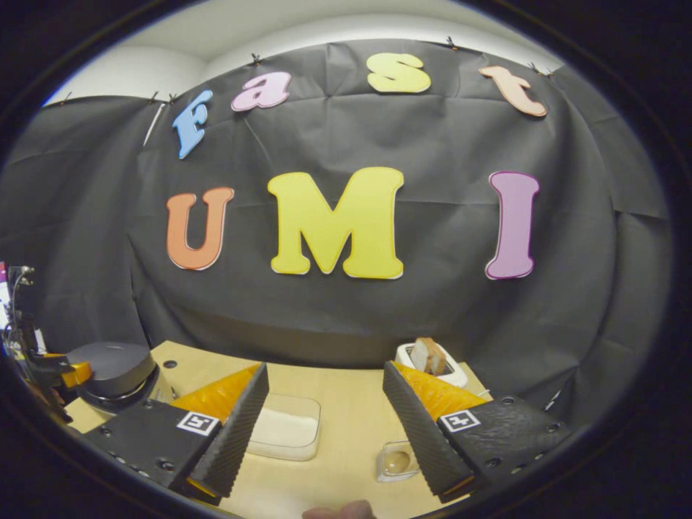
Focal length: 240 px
1. camera-to-spot at (370, 378) minus camera-to-spot at (426, 433), in mm? Answer in JSON.
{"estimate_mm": 581}
2. what depth is the spot at (440, 293) at
In mm, please. Answer in JSON.
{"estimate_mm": 573}
3. Along the viewing direction, how far away is the spot at (285, 381), in mm? Answer in JSON.
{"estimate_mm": 617}
